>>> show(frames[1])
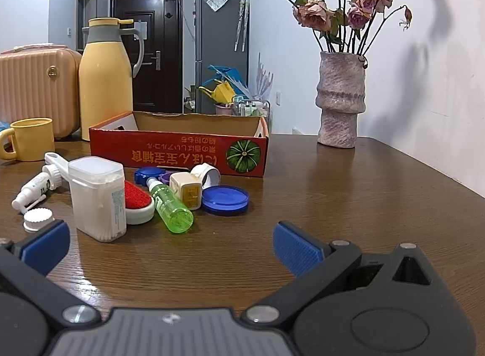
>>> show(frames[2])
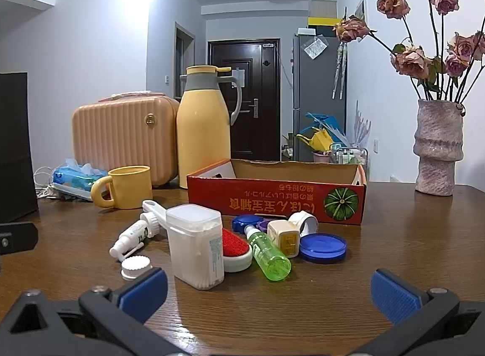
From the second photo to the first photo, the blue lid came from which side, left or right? Right.
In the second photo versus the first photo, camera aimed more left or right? Left.
